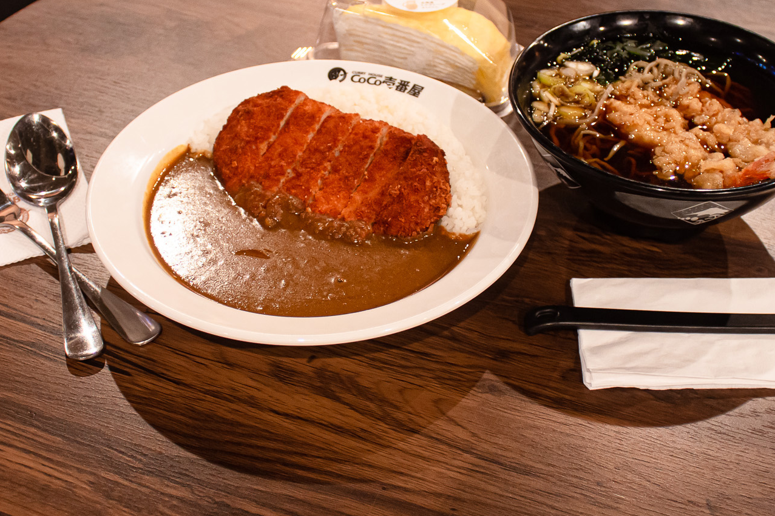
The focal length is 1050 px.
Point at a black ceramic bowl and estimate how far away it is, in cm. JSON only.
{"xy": [744, 67], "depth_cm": 69.9}
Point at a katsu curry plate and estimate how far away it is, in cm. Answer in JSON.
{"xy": [312, 201], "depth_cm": 66.1}
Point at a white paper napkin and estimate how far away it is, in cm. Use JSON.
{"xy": [729, 349], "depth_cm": 59.7}
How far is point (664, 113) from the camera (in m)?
0.677
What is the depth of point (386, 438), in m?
0.562
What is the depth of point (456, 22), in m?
0.772
